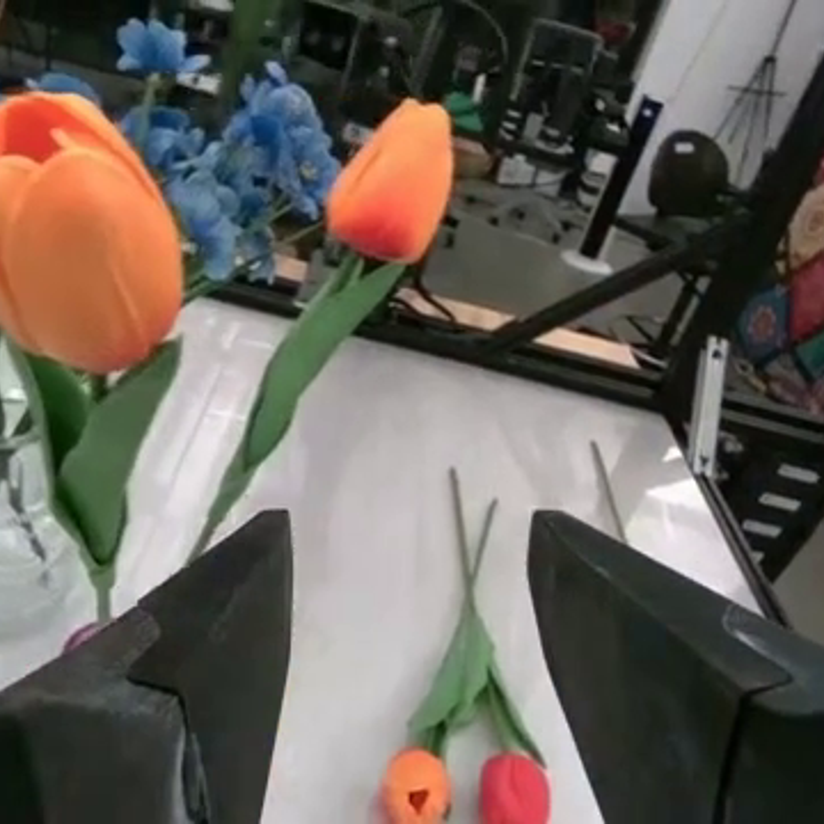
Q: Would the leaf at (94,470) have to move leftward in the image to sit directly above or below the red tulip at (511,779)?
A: no
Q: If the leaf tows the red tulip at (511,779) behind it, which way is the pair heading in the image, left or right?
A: left
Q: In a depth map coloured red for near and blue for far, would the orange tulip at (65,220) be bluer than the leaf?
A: no
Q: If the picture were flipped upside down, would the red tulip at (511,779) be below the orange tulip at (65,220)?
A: no
